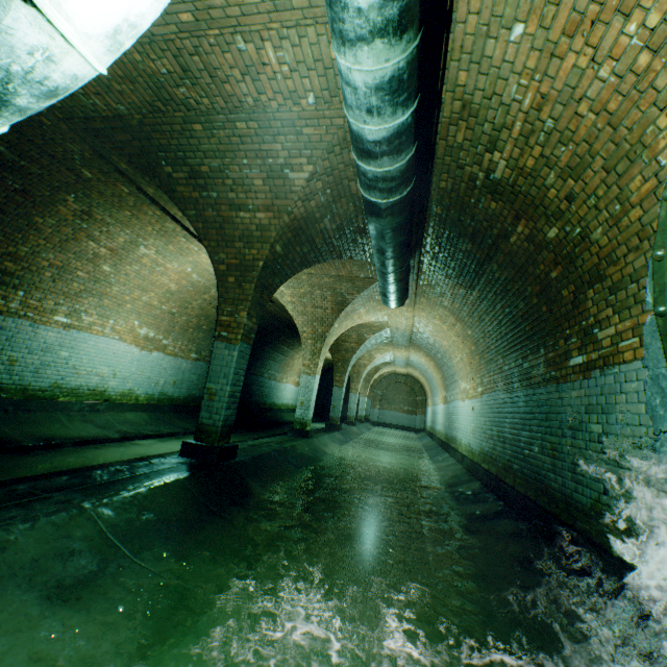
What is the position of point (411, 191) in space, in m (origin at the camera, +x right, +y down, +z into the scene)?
(0.90, -1.65, 3.86)

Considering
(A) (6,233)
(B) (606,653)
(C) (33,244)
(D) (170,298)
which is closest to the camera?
(B) (606,653)

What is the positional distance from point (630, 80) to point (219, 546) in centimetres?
500

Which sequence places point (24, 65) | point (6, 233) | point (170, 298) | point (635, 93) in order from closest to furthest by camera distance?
point (24, 65) < point (635, 93) < point (6, 233) < point (170, 298)

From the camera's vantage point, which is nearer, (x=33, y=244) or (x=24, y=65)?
(x=24, y=65)

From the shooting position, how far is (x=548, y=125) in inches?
121

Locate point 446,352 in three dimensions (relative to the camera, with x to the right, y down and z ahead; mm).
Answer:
(4209, 718, 12414)

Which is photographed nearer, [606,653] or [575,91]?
[606,653]

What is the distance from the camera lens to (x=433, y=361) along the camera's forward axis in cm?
1602

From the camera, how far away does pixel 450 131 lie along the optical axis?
3.81 metres

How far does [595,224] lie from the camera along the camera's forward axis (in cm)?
322

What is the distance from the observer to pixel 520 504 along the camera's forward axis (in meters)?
4.84

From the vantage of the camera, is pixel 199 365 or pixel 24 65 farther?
pixel 199 365

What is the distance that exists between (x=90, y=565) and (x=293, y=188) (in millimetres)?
4520

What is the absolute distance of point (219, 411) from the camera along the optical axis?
17.0 feet

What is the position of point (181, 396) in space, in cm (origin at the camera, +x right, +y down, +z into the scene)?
(-542, 225, 1192)

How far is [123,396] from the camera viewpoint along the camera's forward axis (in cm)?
944

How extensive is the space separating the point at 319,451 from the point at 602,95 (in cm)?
859

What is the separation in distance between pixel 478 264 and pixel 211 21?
16.3 ft

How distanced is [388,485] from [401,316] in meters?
5.47

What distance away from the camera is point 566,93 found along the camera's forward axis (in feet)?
9.05

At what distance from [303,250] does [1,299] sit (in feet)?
19.3

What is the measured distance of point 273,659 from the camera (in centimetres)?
211
